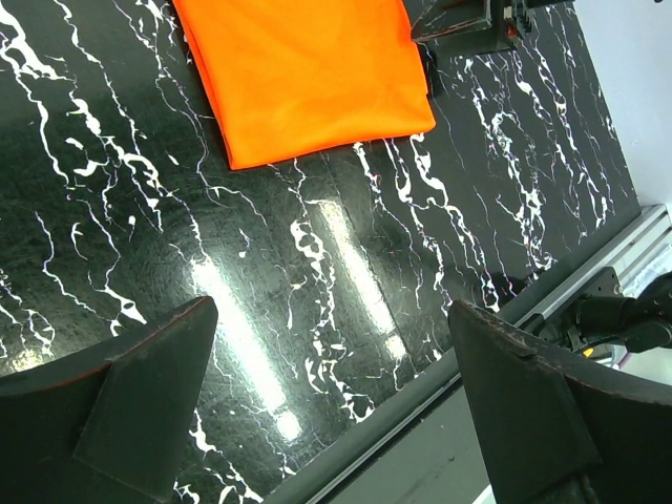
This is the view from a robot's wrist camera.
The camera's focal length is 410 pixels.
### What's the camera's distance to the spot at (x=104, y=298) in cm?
Around 30.4 cm.

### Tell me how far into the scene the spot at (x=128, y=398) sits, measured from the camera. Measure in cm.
Around 8.8 cm.

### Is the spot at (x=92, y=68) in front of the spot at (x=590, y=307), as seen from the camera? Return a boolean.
True

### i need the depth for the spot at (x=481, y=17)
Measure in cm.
Around 35.7 cm.

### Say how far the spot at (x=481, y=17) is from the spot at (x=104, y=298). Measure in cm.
Around 39.0 cm.

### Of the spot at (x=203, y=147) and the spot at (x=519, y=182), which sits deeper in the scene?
The spot at (x=519, y=182).

